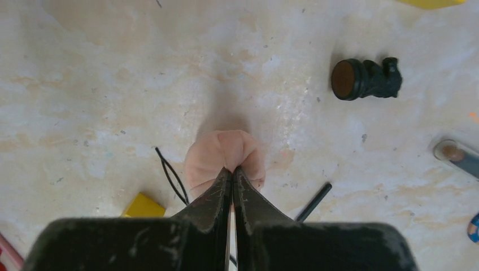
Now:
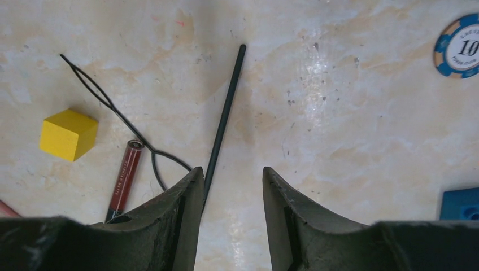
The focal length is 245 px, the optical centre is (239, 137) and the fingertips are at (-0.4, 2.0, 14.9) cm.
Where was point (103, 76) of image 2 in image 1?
[188, 175]
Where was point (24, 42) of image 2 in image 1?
[123, 128]
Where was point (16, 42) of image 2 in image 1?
[114, 126]
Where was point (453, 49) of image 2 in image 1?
out of view
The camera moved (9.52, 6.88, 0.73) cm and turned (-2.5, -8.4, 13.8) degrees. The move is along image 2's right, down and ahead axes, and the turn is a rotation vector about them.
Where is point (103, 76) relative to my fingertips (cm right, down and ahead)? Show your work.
Same point in image 1: (188, 175)
Lens distortion: small
Corrected for the turn = (188, 175) rotated by (2.5, 8.4, -13.8) degrees = (233, 170)
Disparity in x = 233 - 103 = 130 px
Pixels from centre = 233 - 239 = -6 px
Depth = (focal length × move right - pixels from centre × move ahead) / disparity = (245 × 9.52 - (-6) × 0.73) / 130 = (2332.4 - (-4.38)) / 130 = 2336.78 / 130 = 18.0 cm
Right of the camera = (x - centre x) × depth / focal length = (103 - 239) × 18.0 / 245 = -10.0 cm
Down from the camera = (y - centre y) × depth / focal length = (76 - 137) × 18.0 / 245 = -4.5 cm
Offset = (right, down, depth) - fingertips = (-10.0, -4.5, 18.0) - (-0.4, 2.0, 14.9) = (-9.6, -6.5, 3.1) cm
Would closing now pinch that exact spot? no
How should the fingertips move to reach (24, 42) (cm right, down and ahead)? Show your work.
Same point in image 1: (123, 128)
Lens distortion: small
Corrected for the turn = (123, 128) rotated by (2.5, 8.4, -13.8) degrees = (164, 140)
Disparity in x = 164 - 24 = 140 px
Pixels from centre = 164 - 239 = -75 px
Depth = (focal length × move right - pixels from centre × move ahead) / disparity = (245 × 9.52 - (-75) × 0.73) / 140 = (2332.4 - (-54.75)) / 140 = 2387.15 / 140 = 17.1 cm
Right of the camera ≈ -15.2 cm
Down from the camera ≈ -6.7 cm
Offset = (right, down, depth) - fingertips = (-15.2, -6.7, 17.1) - (-0.4, 2.0, 14.9) = (-14.8, -8.7, 2.2) cm
Would closing now pinch that exact spot? no
